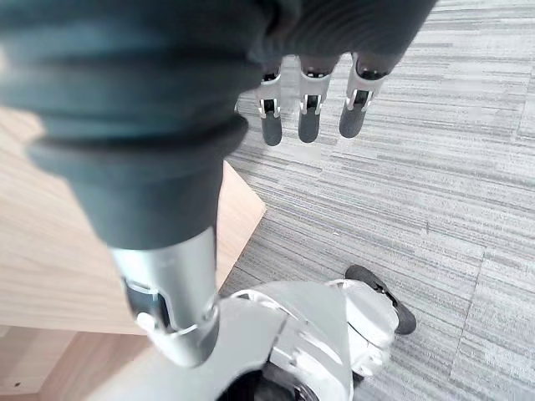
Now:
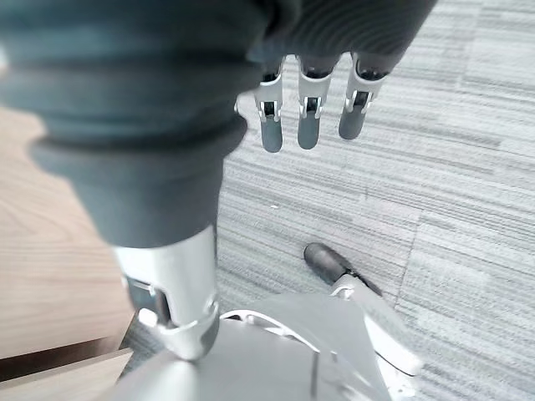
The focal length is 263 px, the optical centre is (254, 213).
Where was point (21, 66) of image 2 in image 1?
on the gripper
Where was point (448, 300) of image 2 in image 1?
[517, 337]
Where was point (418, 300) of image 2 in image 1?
[485, 334]
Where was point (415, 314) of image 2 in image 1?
[482, 348]
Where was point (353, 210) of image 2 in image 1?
[414, 242]
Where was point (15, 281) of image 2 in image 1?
hidden
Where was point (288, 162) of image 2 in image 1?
[350, 196]
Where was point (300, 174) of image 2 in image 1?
[361, 207]
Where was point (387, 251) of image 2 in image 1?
[451, 284]
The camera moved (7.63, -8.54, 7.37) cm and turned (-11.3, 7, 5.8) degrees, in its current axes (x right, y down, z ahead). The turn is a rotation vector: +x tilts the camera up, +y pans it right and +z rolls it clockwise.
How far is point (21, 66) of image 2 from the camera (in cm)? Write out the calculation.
Match in image 1: it moves with the camera, so can't triangulate
Estimated depth ≈ 4.3 cm
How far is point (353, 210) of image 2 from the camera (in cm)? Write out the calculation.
Match in image 1: (414, 242)
Lens distortion: small
With the camera's turn undone = (414, 242) rotated by (11.3, -7, -5.8) degrees = (373, 176)
Parallax in y = 176 − 210 = -34 px
Pixels from centre = 176 − 213 = -37 px
Depth = (focal length × move down − pixels from centre × move ahead) / parallax = (263 × (-8.54) − (-37) × 7.37) / (-34) = (-2246.02 − (-272.69)) / (-34) = -1973.33 / (-34) = 58.0 cm
